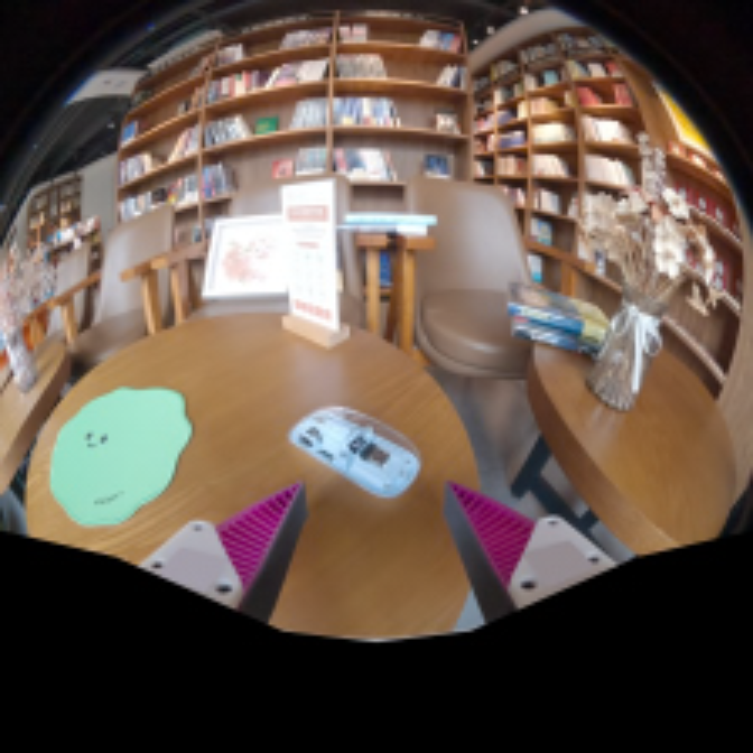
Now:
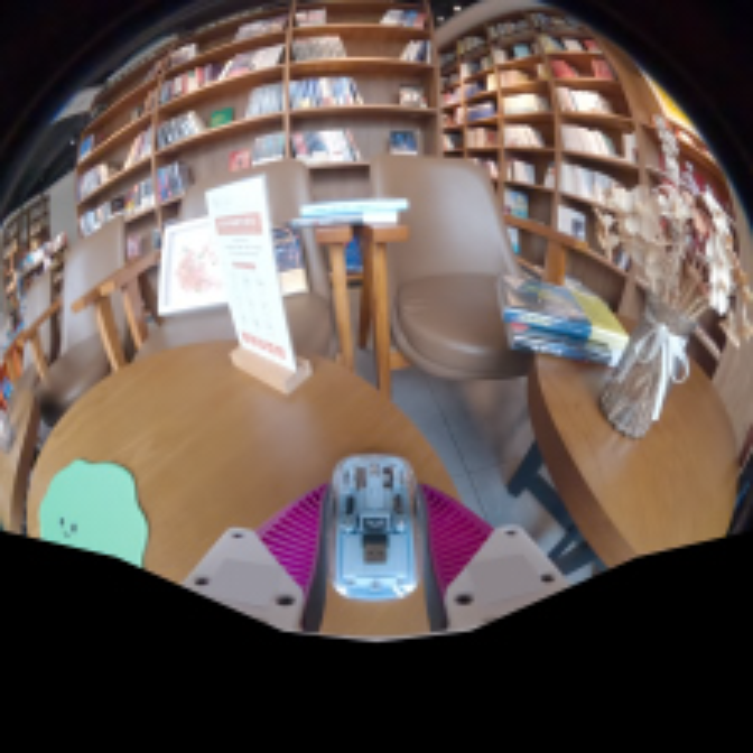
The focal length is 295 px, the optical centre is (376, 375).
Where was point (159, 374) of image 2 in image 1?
[213, 331]
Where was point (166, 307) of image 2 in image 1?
[210, 291]
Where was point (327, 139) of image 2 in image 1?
[366, 158]
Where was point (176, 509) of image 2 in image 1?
[223, 418]
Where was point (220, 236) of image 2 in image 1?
[289, 222]
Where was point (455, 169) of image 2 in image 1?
[481, 194]
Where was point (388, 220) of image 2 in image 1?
[419, 232]
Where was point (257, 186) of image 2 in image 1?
[327, 184]
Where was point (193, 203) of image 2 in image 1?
[242, 202]
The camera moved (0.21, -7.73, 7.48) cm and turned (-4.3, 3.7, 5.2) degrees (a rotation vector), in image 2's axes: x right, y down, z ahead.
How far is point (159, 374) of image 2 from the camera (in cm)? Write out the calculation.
Match in image 1: (213, 331)
Lens distortion: too large to triangulate
Depth by eye ≈ 33.5 cm
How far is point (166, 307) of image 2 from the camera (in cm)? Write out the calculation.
Match in image 1: (210, 291)
Lens distortion: too large to triangulate
Depth by eye ≈ 68.7 cm
